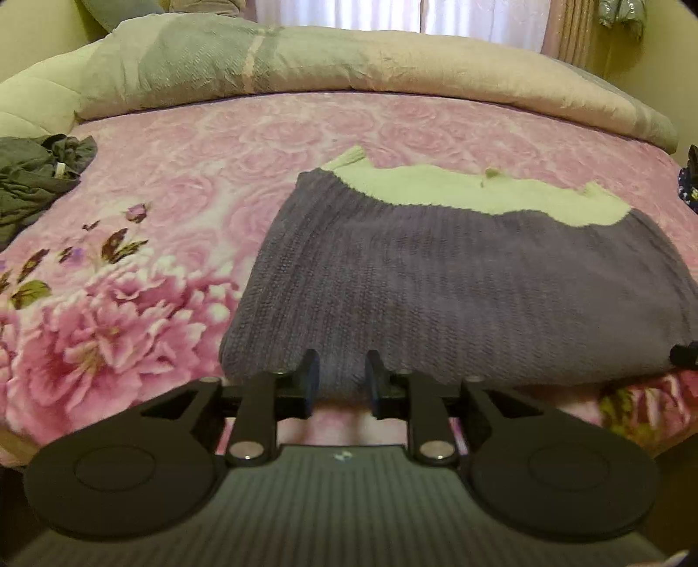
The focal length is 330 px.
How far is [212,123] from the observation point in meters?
0.525

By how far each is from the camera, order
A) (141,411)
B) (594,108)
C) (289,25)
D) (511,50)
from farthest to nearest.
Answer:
(289,25) > (511,50) > (594,108) > (141,411)

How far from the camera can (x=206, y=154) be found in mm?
430

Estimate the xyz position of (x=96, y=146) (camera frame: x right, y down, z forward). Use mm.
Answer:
(-528, -285, 503)

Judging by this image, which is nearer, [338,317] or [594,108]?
[338,317]

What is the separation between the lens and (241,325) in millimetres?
190

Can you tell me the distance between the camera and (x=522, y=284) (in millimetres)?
200

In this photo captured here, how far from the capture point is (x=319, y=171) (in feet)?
0.965

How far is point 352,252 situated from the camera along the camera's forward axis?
236 millimetres

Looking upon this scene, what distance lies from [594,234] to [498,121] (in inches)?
16.02

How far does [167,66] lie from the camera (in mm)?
576

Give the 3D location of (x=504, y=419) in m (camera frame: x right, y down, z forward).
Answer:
(0.039, 0.034, 0.066)

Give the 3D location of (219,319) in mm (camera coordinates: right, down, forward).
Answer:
(-92, 30, 230)

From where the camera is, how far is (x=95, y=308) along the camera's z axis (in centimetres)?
23.3

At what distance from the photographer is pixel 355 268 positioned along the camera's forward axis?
226mm

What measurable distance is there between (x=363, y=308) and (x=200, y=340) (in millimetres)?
119

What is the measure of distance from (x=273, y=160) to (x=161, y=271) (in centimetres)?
22.0

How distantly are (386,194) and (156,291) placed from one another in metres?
0.224

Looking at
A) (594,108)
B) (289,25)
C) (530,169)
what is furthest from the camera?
(289,25)

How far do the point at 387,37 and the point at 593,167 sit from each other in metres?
0.616

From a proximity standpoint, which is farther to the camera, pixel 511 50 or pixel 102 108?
pixel 511 50

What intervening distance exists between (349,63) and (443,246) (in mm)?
567
